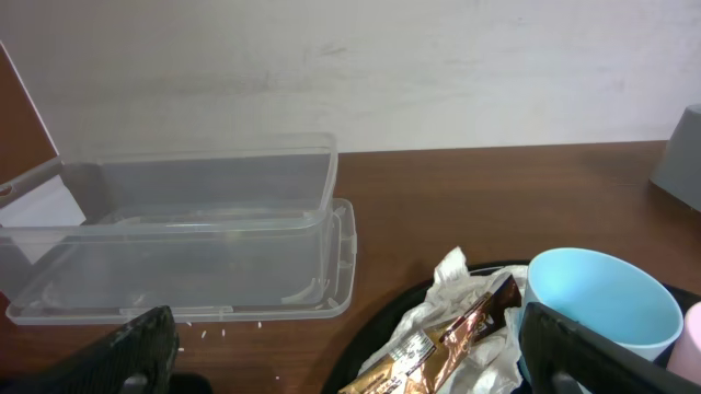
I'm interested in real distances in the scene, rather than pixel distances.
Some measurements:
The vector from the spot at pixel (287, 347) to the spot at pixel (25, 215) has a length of 304mm.
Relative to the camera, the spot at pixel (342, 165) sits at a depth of 587mm.
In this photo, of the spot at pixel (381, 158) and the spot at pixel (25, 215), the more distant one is the spot at pixel (381, 158).
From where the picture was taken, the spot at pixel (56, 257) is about 305mm away.
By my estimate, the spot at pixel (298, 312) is 317mm from the camera.
